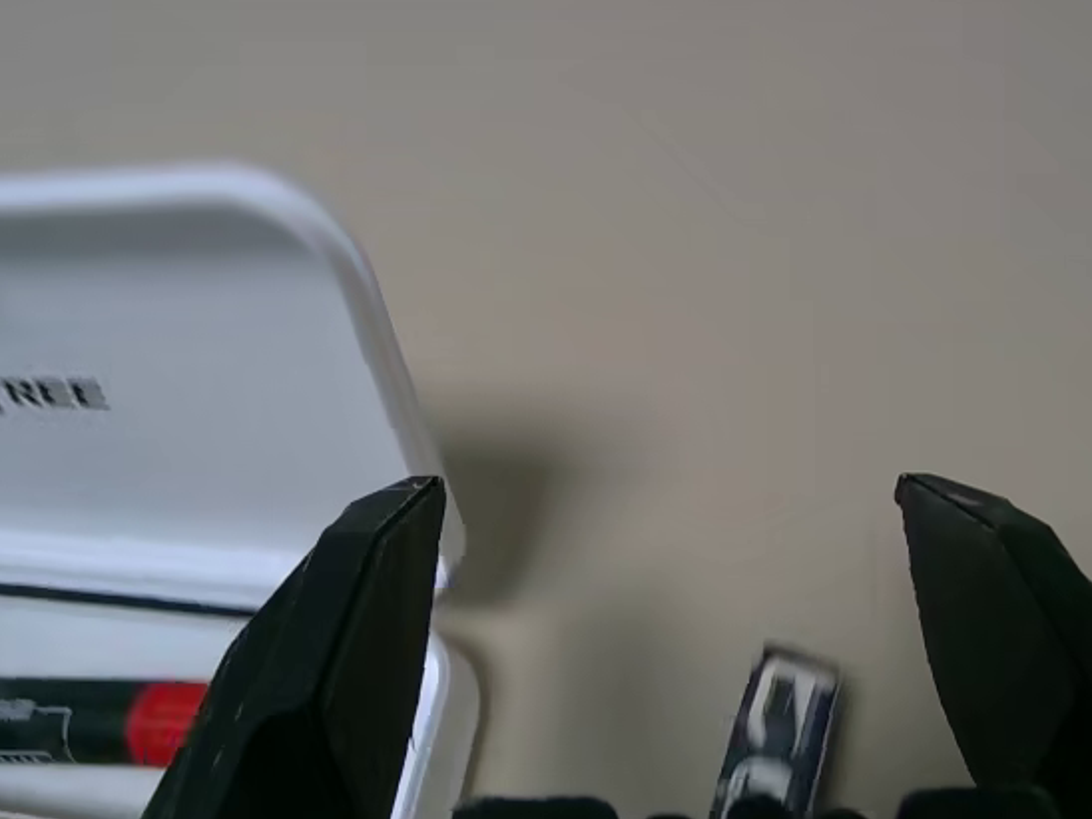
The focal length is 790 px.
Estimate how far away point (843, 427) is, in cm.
17.7
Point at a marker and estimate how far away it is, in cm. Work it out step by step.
Position in the image: (38, 720)
Endpoints: (93, 764), (95, 681)
Size in pixels = sqrt((95 - 93)**2 + (764 - 681)**2) = 83 px
True size ~ 1.6 cm
Depth = focal length * true size / size in pixels = 790 * 1.6 / 83 = 15.2 cm
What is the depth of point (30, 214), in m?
0.118
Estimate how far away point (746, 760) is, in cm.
13.1
